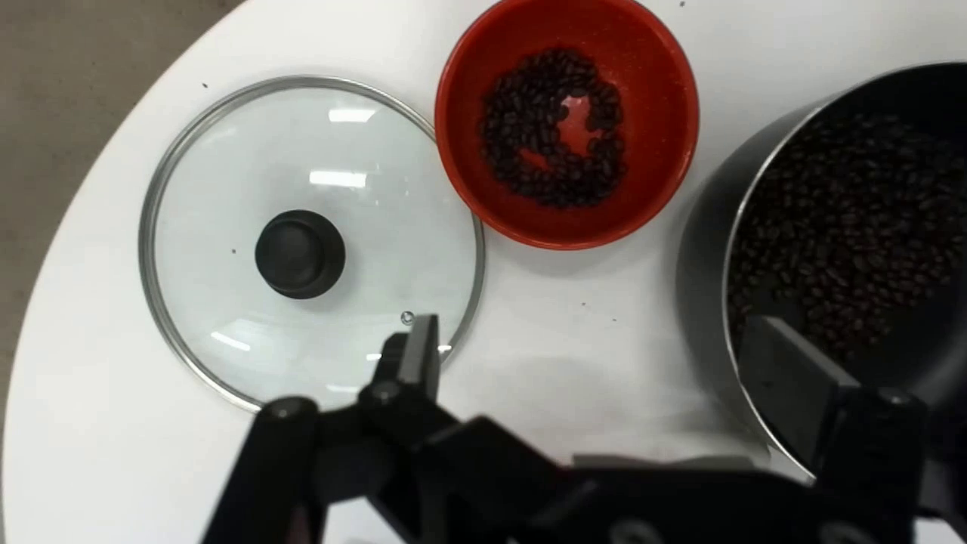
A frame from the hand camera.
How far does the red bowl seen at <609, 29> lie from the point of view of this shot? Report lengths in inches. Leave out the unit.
13.8

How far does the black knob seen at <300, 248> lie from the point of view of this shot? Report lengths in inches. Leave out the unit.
13.6

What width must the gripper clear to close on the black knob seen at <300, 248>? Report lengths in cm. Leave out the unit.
5.5

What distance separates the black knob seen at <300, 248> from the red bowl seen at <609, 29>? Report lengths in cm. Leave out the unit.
23.9

